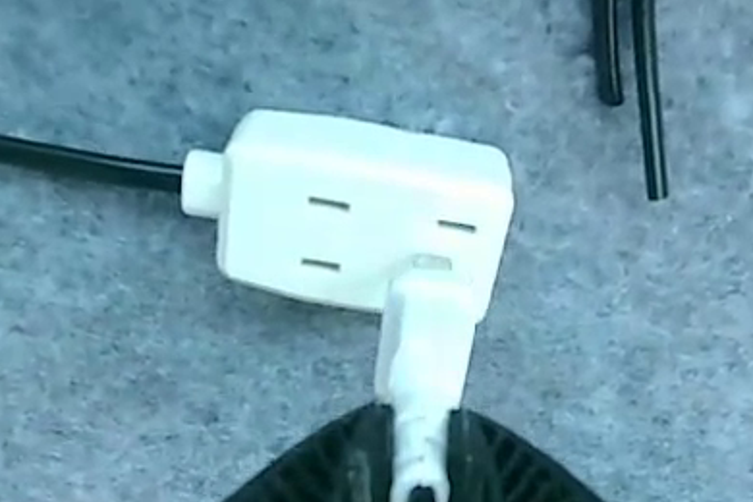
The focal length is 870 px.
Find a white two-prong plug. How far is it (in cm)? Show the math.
Pixel: (423, 356)
Edges: (375, 388), (458, 400)
Apparent span = sqrt((458 - 375)**2 + (400 - 388)**2) = 84 px
Real span ~ 1.4 cm
Distance from the camera = focal length * real span / apparent span = 870 * 1.4 / 84 = 14.5 cm
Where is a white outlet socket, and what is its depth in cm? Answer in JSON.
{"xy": [350, 205], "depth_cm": 15.0}
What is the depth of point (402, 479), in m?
0.122
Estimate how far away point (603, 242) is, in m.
0.174
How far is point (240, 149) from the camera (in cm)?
14.6
